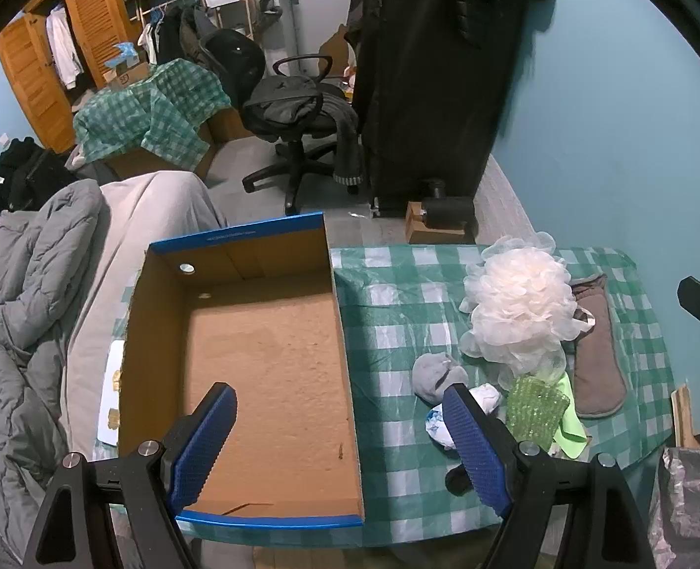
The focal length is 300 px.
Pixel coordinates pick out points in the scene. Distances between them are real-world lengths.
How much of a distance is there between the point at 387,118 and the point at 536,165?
1.722 feet

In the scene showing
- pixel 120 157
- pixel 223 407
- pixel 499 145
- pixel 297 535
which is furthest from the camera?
pixel 120 157

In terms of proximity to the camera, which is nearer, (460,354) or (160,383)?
(160,383)

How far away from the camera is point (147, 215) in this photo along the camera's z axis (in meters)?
0.856

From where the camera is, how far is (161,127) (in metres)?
1.115

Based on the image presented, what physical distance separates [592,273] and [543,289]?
0.282 m

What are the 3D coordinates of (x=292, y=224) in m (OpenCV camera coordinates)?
(-0.065, -0.068, 0.332)

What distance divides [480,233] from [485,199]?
15.9cm

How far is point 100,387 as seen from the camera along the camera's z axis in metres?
0.561

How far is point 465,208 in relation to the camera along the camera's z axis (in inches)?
47.03

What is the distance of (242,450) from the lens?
29.7 cm

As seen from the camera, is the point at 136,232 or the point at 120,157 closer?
the point at 136,232

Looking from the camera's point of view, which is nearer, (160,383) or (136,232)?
(160,383)

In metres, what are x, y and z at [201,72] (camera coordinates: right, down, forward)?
(-0.863, -1.291, 1.320)

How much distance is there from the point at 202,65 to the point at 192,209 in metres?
1.183

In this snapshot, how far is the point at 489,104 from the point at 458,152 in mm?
245

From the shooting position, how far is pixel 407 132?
3.258ft

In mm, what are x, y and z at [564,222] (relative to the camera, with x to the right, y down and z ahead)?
(608, -186, 690)

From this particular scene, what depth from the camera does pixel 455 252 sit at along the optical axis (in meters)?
0.438

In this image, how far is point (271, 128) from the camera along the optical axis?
3.478 feet

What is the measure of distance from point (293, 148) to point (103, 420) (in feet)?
4.624

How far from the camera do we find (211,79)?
4.586ft

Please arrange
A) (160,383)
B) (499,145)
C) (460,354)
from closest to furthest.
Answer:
1. (160,383)
2. (460,354)
3. (499,145)
